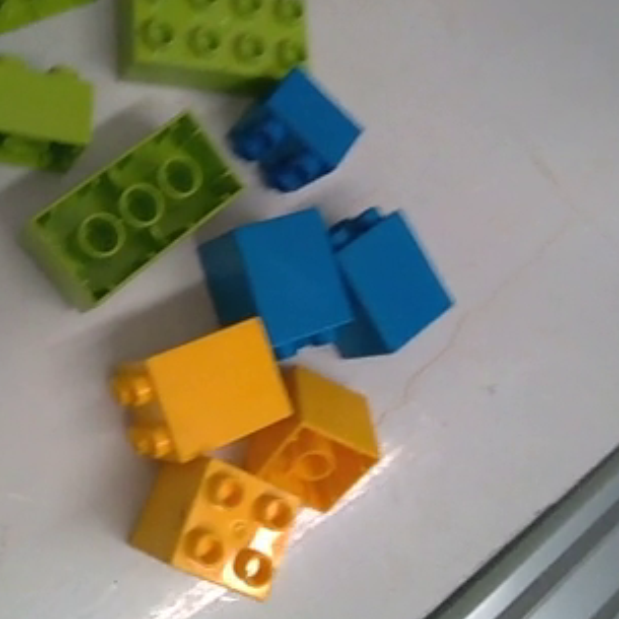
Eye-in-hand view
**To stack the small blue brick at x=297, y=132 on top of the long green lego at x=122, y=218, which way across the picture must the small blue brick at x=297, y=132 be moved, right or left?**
left

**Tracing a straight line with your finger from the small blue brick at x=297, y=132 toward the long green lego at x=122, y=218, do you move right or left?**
left

